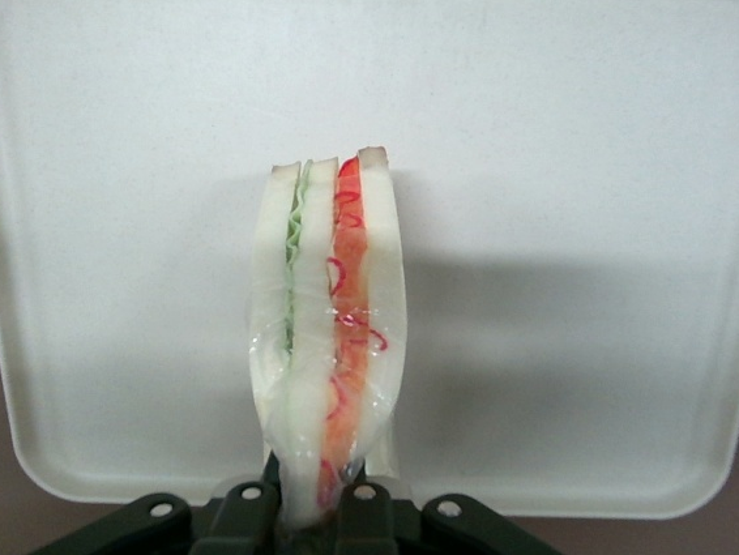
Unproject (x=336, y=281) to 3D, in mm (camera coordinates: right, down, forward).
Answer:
(-10, 1, 158)

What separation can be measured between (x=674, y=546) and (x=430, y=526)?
26.4 centimetres

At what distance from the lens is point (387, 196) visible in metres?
0.180

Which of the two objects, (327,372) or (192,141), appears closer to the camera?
(327,372)

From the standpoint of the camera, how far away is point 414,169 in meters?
0.239

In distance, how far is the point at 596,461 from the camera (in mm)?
275

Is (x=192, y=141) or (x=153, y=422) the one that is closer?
(x=192, y=141)

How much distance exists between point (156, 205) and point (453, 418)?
7.33 inches

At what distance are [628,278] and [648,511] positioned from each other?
13.6 centimetres

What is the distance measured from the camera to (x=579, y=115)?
0.234m

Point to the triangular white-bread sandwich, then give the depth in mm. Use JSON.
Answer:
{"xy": [328, 350], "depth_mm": 144}

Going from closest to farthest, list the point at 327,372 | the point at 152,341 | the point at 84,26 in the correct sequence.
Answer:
the point at 327,372, the point at 84,26, the point at 152,341

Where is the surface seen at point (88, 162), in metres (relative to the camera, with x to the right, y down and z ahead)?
(-0.133, -0.054, 0.238)

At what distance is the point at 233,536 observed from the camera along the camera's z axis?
9.9 centimetres

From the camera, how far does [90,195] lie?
0.242m

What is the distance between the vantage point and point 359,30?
0.226 meters

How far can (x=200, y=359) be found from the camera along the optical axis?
26.1 centimetres

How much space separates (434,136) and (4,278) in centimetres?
22.4
